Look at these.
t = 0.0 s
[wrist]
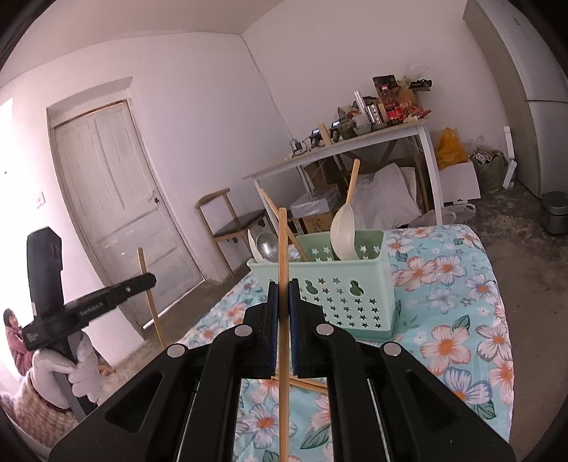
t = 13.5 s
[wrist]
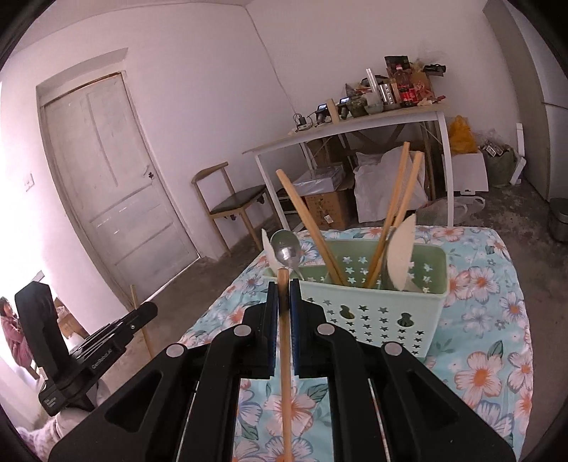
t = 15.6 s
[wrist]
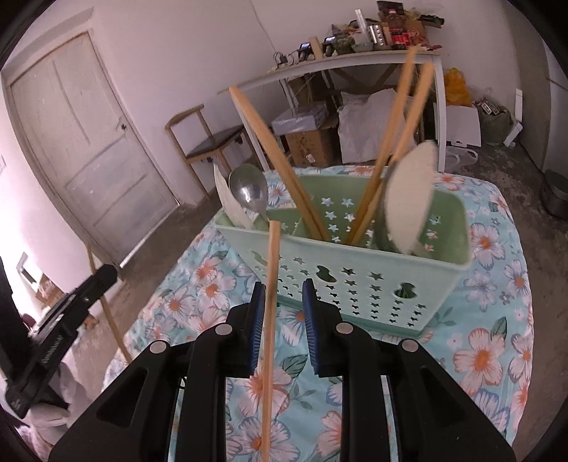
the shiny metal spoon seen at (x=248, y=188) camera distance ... 0.18 m
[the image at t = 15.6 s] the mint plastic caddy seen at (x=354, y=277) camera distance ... 0.14 m
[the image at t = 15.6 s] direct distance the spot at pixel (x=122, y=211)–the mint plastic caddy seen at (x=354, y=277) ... 1.84 m
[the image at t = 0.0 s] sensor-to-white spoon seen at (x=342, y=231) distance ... 0.21 m
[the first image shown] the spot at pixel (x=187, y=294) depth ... 1.82 m
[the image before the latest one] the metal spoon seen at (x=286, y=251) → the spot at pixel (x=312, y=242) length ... 0.24 m
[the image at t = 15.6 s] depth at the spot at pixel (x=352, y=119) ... 1.15 m
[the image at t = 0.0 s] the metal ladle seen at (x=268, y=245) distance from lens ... 0.32 m
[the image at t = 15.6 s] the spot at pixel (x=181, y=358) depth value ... 0.07 m
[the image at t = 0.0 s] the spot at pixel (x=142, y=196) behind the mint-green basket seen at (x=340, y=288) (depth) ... 1.36 m
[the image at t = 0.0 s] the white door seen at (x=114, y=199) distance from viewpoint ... 1.41 m
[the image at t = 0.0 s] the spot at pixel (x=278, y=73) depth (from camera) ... 2.17 m
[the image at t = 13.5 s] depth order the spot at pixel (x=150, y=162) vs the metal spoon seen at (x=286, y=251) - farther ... The spot at pixel (x=150, y=162)
